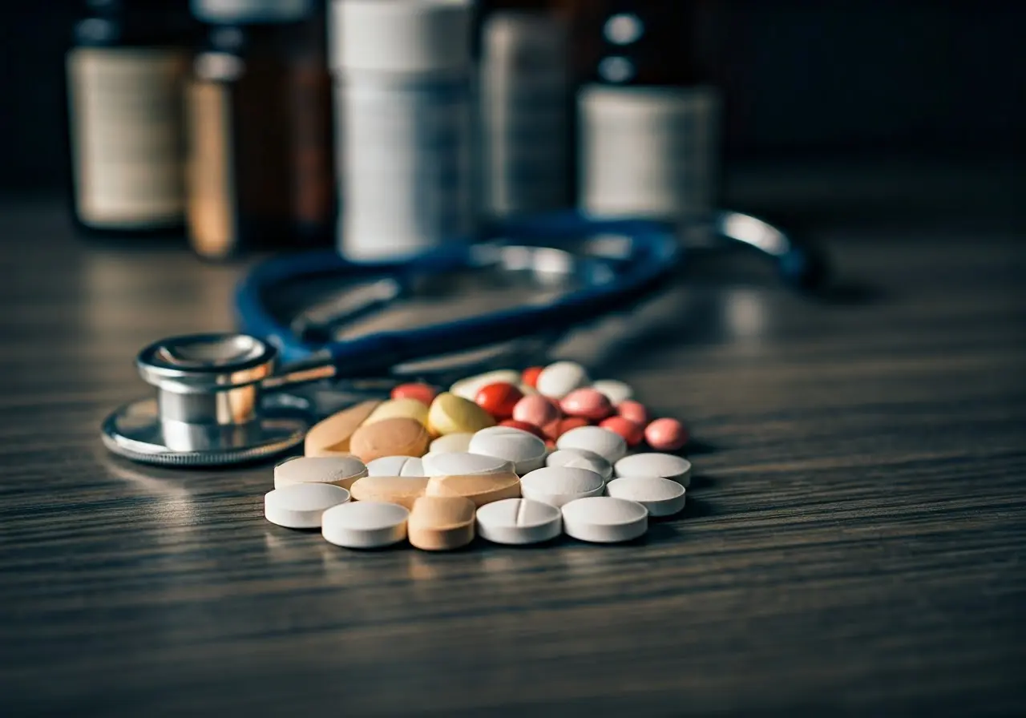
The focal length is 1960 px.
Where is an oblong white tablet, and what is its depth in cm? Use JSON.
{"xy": [319, 471], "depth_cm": 39.5}
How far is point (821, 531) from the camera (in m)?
0.385
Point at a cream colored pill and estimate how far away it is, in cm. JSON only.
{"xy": [476, 487], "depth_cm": 38.5}
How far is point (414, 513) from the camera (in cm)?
37.6
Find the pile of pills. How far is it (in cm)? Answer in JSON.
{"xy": [486, 465], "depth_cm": 39.4}
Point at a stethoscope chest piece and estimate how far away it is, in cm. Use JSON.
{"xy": [204, 404], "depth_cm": 42.3}
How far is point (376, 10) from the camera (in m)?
0.584
